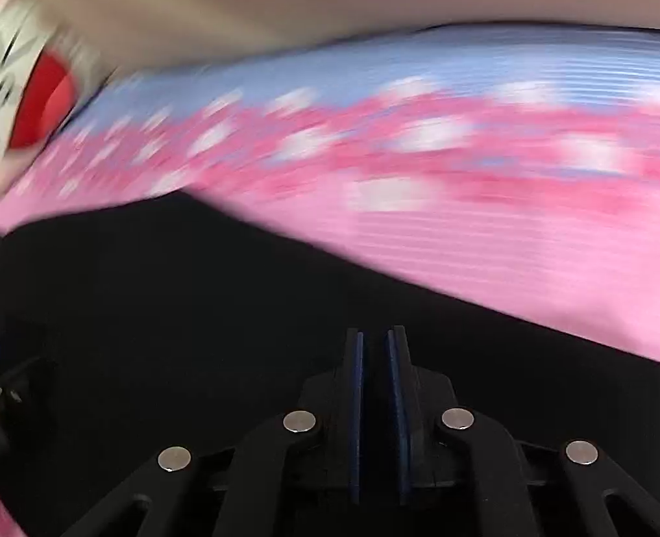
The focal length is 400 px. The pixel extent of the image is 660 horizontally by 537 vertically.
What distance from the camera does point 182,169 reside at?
1.062 ft

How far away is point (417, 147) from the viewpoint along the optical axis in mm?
246

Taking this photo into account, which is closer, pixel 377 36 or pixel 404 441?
pixel 404 441

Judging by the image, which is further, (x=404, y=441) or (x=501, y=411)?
(x=501, y=411)

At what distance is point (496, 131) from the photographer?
23.3 cm

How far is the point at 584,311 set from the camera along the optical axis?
0.490 feet

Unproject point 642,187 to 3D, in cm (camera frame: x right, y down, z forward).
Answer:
(17.3, -4.3, 17.0)

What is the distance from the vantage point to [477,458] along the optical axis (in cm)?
6.3

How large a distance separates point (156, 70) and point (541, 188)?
0.572m

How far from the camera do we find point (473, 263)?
0.184 m

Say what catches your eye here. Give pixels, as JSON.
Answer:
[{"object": "pants", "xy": [239, 300]}]

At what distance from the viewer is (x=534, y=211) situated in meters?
0.189

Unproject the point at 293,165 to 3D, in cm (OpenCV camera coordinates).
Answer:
(-2.6, -7.2, 27.4)

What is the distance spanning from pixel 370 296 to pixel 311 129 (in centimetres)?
18.3

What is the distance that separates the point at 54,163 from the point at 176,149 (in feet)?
1.010

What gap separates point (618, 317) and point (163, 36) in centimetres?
54.9

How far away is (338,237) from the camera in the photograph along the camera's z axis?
221 mm

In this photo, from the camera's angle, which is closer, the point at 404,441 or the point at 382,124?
the point at 404,441
